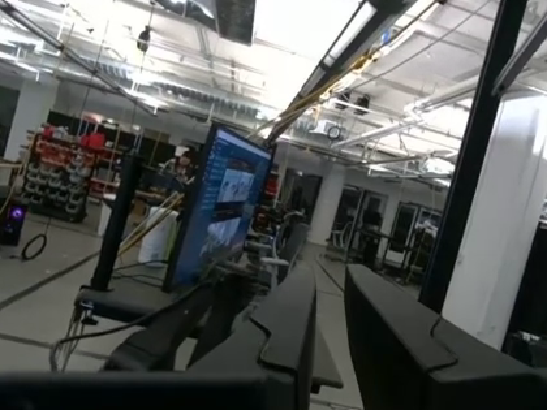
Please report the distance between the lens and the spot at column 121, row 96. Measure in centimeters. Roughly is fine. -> About 534 cm
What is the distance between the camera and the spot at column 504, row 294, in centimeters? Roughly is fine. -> About 370 cm
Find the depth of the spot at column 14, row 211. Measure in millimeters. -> About 4464 mm
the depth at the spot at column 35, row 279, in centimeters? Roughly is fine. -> About 383 cm
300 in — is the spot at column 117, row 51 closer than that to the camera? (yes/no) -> Yes
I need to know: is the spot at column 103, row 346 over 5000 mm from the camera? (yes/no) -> No
